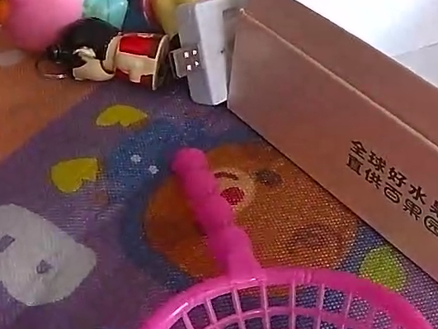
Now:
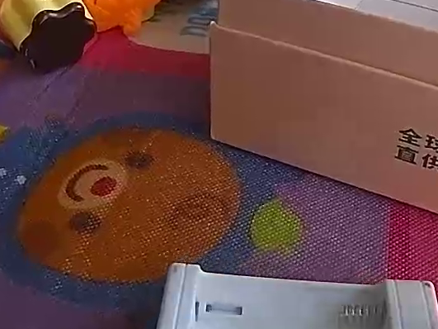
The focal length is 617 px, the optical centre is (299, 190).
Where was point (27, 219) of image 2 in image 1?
[154, 210]
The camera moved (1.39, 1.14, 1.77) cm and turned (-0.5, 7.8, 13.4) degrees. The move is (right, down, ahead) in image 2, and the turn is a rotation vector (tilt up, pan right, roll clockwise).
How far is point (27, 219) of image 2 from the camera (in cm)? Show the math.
In image 1: (154, 210)
Lens distortion: too large to triangulate
Depth ≈ 20.5 cm
